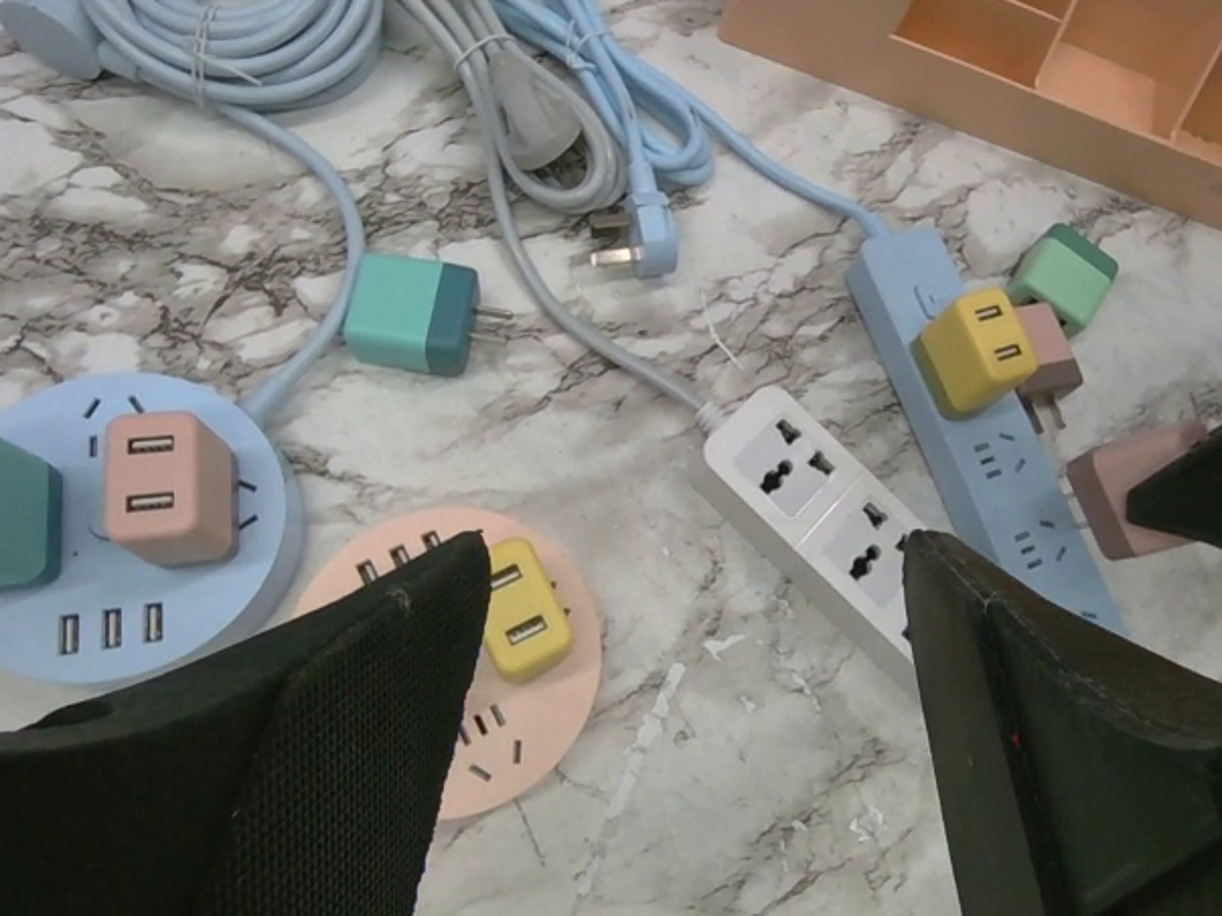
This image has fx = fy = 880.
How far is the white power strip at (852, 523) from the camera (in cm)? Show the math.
Physical span ≈ 5.5 cm
Opposite edges: (794, 583), (886, 489)
Apparent span = √((886 − 794)² + (583 − 489)²) = 132 px
Distance from the camera = focal length × physical span ÷ apparent span = 880 × 5.5 ÷ 132 = 36.7 cm
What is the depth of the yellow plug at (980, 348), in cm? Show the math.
Physical span ≈ 4.5 cm
Opposite edges: (925, 375), (1022, 328)
Apparent span = √((1022 − 925)² + (375 − 328)²) = 108 px
Distance from the camera = focal length × physical span ÷ apparent span = 880 × 4.5 ÷ 108 = 36.7 cm
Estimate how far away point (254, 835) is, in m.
0.075
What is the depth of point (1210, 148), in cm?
51.6
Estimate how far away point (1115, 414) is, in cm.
44.5
